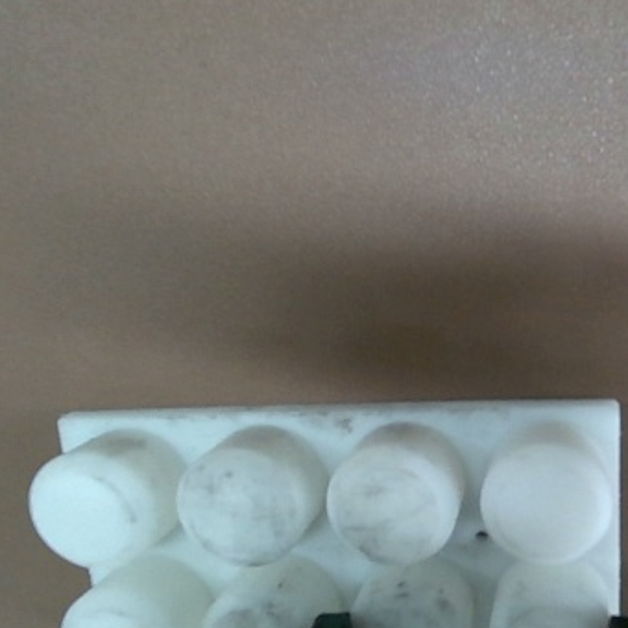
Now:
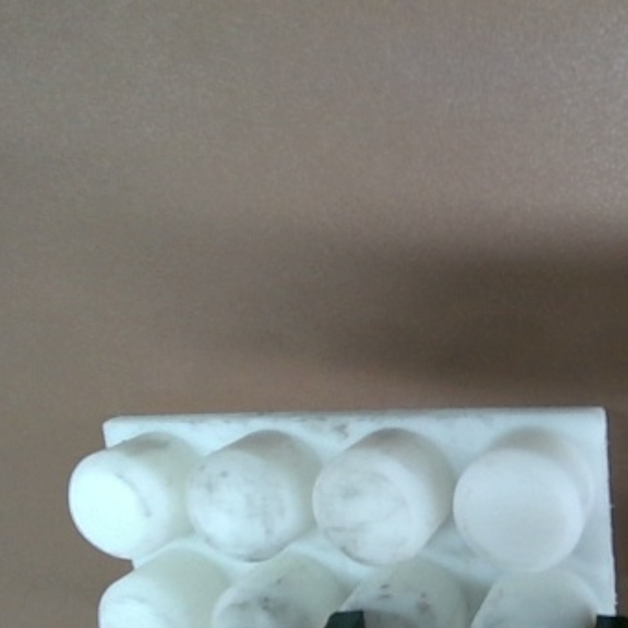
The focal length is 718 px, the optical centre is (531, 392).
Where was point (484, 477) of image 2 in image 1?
moved
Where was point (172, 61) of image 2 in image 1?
out of view
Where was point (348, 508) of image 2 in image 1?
moved
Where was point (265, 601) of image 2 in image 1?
moved
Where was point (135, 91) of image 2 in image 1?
out of view
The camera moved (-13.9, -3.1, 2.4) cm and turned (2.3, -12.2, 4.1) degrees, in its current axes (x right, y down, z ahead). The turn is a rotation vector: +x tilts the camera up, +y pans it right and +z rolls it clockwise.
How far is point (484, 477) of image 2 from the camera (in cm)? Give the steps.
In image 1: it moved, so can't triangulate
Estimated depth ≈ 14.2 cm
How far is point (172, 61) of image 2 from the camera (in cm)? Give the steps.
In image 1: out of view, so can't triangulate
Estimated depth ≈ 16.3 cm
